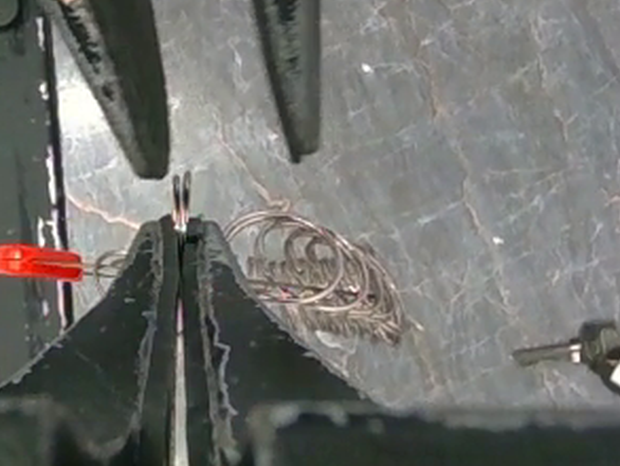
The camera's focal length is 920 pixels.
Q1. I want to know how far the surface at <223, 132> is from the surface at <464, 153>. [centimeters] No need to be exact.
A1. Roughly 12 cm

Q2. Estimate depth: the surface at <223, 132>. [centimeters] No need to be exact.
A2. Roughly 46 cm

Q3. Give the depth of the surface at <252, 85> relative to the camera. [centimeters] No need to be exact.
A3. Roughly 46 cm

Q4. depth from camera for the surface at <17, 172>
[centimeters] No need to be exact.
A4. Roughly 46 cm

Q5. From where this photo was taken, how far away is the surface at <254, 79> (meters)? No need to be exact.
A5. Roughly 0.46 m

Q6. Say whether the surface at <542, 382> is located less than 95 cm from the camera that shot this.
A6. Yep

